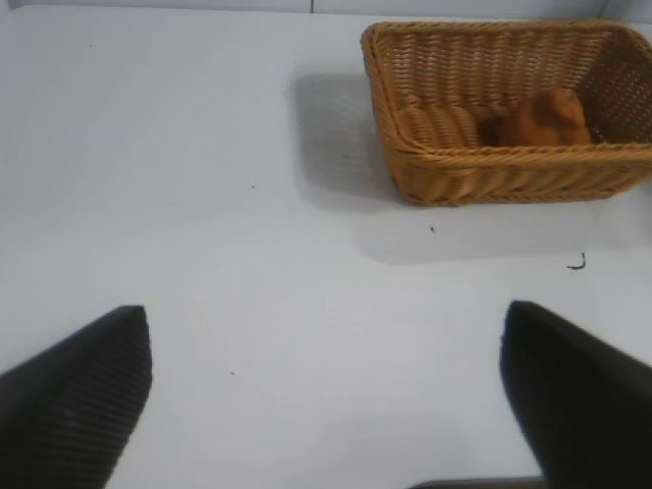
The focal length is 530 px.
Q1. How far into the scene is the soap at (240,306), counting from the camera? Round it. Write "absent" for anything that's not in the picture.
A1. absent

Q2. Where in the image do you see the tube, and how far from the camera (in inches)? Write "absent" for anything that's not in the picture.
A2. absent

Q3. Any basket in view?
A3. Yes

